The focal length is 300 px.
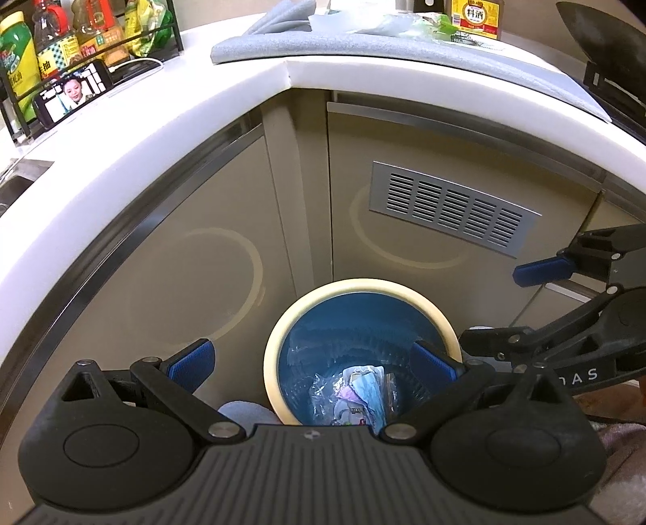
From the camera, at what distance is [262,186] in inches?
13.74

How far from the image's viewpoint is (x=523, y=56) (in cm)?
31.4

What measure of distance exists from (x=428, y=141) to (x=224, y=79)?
0.764 feet

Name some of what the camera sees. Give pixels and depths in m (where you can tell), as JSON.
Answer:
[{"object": "white L-shaped counter", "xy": [162, 121], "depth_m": 0.188}, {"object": "grey mat", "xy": [404, 49], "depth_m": 0.252}, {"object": "phone", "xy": [73, 97]}, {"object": "metal vent", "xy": [452, 214], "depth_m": 0.358}]

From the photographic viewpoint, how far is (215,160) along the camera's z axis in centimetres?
26.2

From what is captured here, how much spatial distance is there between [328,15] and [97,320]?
0.48 m

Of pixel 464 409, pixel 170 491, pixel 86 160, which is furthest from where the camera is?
pixel 86 160

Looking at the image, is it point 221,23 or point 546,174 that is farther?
point 221,23

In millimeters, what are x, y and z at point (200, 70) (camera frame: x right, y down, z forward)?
(-149, -265, 313)

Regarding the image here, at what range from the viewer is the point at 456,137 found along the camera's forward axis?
283mm

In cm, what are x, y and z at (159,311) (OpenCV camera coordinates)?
(-14.3, 3.8, 25.4)

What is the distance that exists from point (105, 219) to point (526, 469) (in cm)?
23.4

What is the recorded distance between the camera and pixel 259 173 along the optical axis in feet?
1.09

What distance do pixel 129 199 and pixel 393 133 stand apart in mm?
287

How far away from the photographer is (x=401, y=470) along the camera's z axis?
0.05 metres

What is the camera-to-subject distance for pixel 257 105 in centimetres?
27.5

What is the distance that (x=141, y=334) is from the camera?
23.8 centimetres

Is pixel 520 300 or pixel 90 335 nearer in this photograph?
pixel 90 335
